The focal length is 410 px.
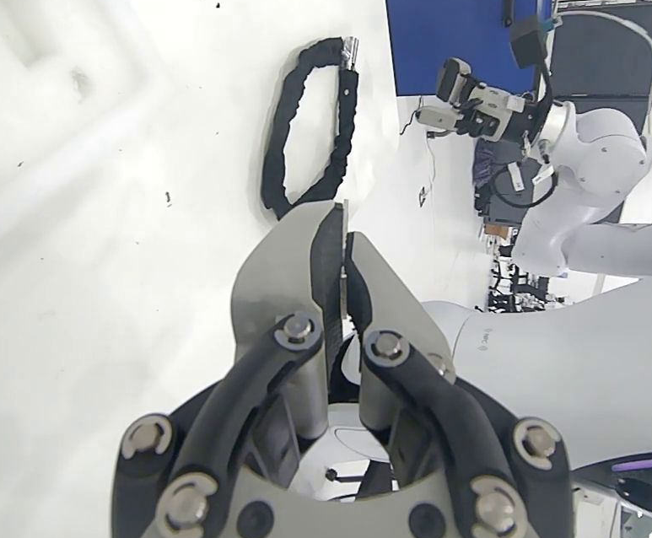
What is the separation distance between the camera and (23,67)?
21.4 centimetres

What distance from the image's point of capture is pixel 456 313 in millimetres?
613

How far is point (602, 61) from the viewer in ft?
10.06

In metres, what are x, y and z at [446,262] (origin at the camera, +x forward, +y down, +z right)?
(3.793, -0.059, 1.146)

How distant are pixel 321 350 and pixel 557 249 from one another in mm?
651

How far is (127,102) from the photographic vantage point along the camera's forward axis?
10.81 inches

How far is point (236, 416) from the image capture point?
0.08 meters

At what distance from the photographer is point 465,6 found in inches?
28.85

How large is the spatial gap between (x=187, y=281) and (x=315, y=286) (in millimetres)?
272

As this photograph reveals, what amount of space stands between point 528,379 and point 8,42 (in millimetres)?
563

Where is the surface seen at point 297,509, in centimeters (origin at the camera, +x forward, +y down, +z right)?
(6.3, 3.7, -0.4)

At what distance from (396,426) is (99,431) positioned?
0.29 metres

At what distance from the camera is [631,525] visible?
430.7cm

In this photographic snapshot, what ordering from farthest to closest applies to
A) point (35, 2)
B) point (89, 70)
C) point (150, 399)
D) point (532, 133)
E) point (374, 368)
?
point (532, 133) → point (150, 399) → point (89, 70) → point (35, 2) → point (374, 368)

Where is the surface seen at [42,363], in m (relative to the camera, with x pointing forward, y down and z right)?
(0.258, 0.059, -0.177)

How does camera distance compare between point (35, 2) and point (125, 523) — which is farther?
point (35, 2)

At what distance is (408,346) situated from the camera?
0.09m

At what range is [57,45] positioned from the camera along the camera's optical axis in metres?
0.23

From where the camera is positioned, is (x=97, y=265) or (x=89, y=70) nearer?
(x=89, y=70)

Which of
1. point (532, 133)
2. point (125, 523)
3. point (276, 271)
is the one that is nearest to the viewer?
point (125, 523)

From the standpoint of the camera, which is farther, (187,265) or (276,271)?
(187,265)

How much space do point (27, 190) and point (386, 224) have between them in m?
2.36

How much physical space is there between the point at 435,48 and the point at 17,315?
85.9 centimetres
